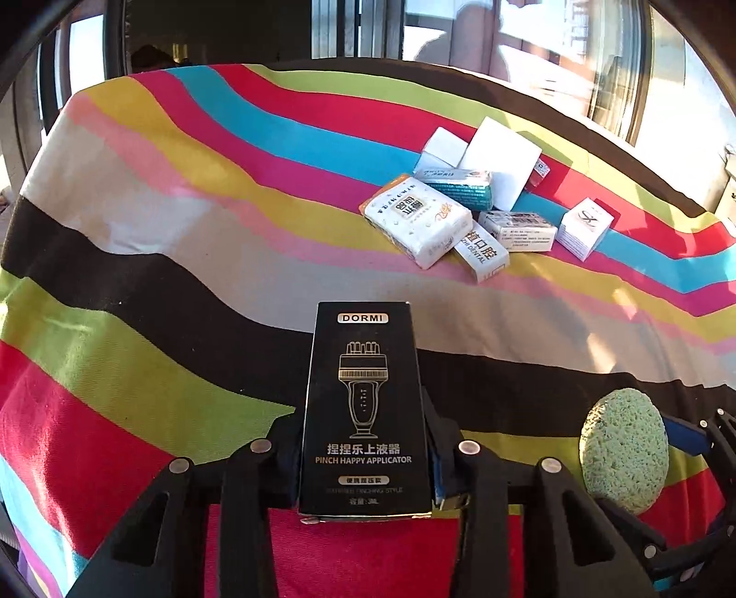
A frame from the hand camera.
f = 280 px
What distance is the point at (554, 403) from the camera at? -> 12 centimeters
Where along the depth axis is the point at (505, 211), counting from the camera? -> 22 centimeters
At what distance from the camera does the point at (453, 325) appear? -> 16 centimeters
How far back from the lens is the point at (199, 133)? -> 17 centimeters
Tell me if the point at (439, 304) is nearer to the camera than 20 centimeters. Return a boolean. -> true
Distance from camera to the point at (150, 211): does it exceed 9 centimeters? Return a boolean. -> true
